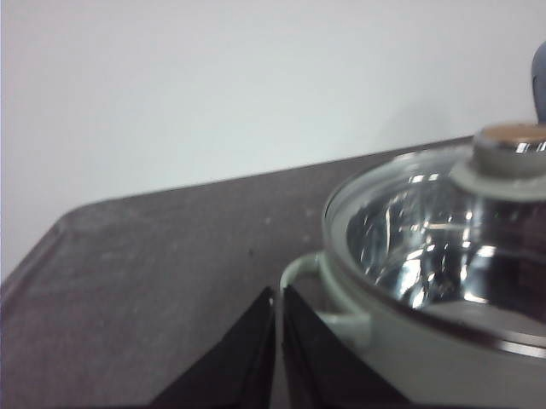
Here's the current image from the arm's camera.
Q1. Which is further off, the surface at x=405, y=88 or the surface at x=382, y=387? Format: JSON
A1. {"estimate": "surface at x=405, y=88"}

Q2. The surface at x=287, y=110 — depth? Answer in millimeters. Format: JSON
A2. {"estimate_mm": 736}

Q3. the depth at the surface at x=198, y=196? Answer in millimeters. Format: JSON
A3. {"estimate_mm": 736}

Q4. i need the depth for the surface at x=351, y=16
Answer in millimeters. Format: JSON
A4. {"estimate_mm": 675}

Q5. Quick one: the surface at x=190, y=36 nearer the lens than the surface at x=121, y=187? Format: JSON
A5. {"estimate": true}

